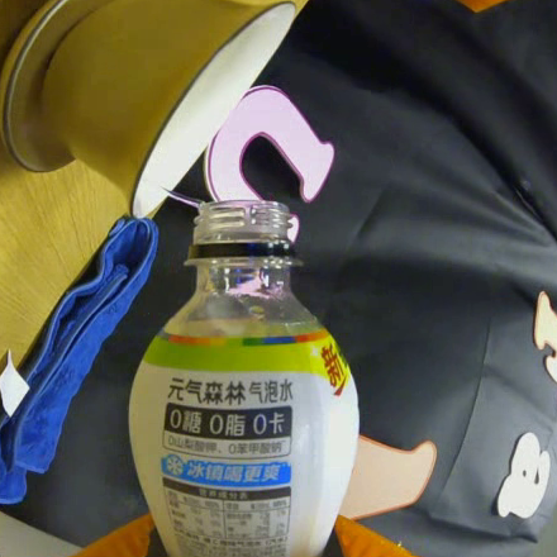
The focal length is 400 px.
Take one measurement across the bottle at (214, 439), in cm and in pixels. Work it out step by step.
Actual span: about 5.3 cm
Edge pixels: (132, 439), (356, 439)
Span in pixels = 356 - 132 = 224 px
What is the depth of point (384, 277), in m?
0.754
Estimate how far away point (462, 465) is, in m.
0.760
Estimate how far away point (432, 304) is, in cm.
78.6
